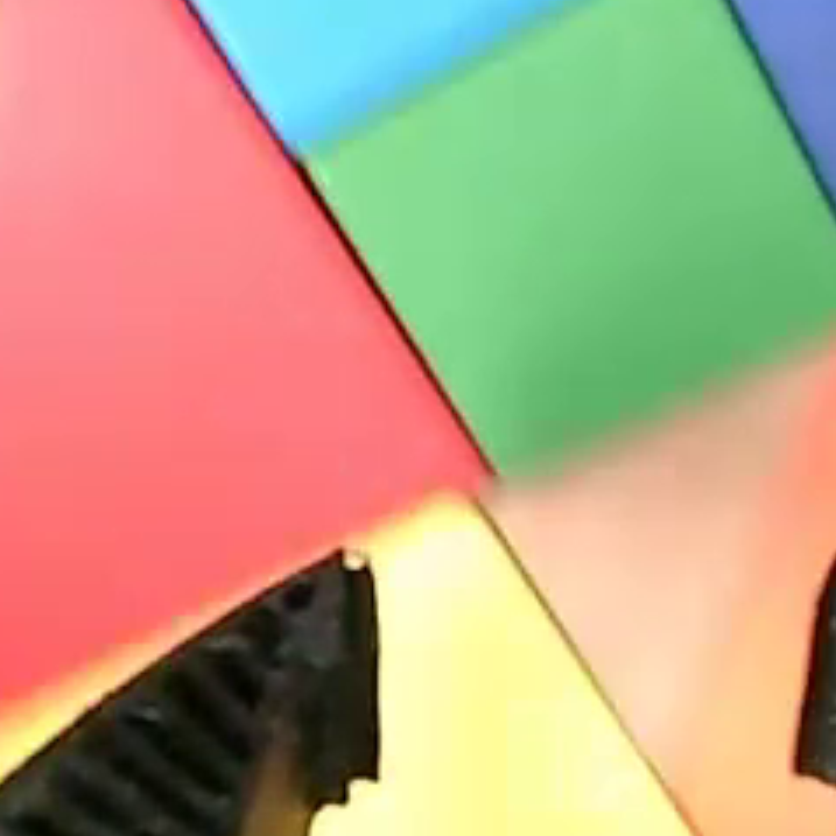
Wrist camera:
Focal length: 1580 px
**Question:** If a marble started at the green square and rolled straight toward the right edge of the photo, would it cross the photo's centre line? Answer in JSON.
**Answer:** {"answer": "no"}

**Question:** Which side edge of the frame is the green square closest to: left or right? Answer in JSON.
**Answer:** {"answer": "right"}

